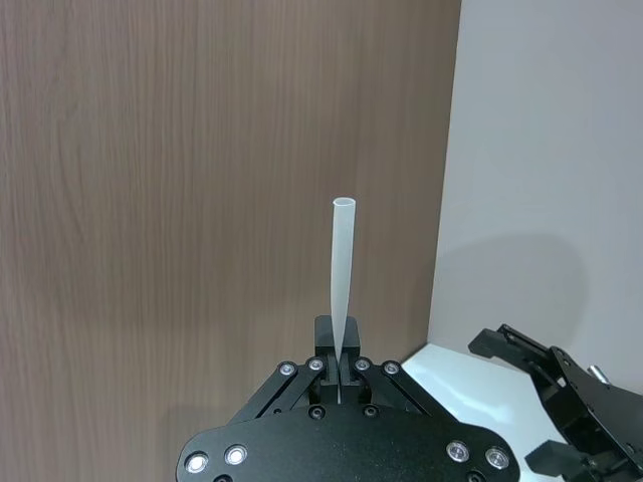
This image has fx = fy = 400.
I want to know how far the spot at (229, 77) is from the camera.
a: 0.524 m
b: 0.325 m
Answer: b
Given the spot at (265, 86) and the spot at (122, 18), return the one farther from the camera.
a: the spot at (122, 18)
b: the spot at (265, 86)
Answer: b
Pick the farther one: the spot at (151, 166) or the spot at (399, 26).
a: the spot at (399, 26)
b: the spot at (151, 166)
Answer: a
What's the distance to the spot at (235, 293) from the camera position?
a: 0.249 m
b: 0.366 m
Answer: b
